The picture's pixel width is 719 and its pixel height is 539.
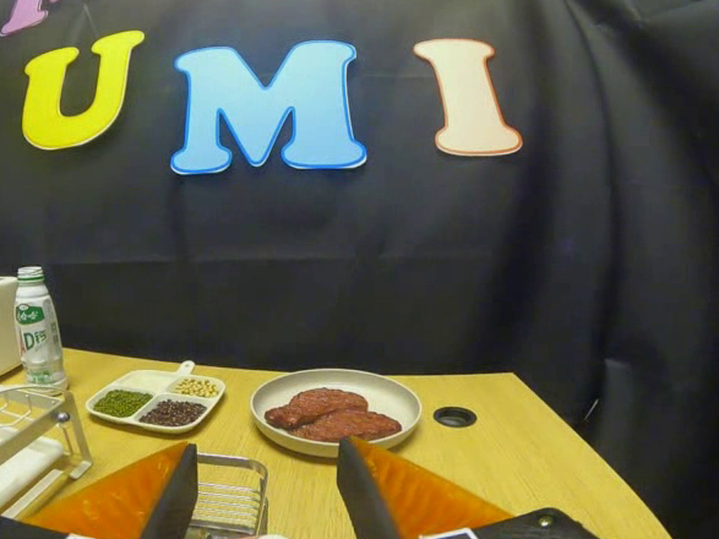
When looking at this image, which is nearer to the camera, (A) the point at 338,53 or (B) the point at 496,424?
(B) the point at 496,424

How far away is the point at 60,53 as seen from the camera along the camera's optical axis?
57.8 cm

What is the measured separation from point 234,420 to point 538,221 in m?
0.631

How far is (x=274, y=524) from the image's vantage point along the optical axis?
248 mm

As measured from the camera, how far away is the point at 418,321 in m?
0.702

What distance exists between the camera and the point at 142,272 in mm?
651

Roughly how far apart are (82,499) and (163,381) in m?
0.472

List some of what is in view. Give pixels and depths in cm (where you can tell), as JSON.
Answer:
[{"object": "small wire basket", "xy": [222, 517]}, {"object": "bottle", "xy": [38, 328], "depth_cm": 38.2}, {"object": "divided dish", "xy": [154, 401], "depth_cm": 42.3}, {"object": "plate", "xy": [399, 398], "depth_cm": 48.9}, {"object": "wooden table", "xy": [528, 483], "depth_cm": 31.2}]

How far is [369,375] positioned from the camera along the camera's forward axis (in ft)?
1.775

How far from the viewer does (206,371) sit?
58.6 centimetres

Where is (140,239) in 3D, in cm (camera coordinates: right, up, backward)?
(-39.2, 6.7, -64.7)

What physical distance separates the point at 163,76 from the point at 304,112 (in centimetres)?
29.3

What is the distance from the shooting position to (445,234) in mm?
693

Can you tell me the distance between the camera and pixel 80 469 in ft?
0.846

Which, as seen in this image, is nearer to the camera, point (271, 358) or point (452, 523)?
point (452, 523)

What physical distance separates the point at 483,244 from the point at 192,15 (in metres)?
0.774

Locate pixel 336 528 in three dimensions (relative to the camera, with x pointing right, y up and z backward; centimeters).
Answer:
(-0.5, -22.9, -25.1)

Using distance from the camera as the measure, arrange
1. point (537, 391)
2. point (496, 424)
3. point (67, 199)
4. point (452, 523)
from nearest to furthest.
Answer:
point (452, 523)
point (496, 424)
point (67, 199)
point (537, 391)
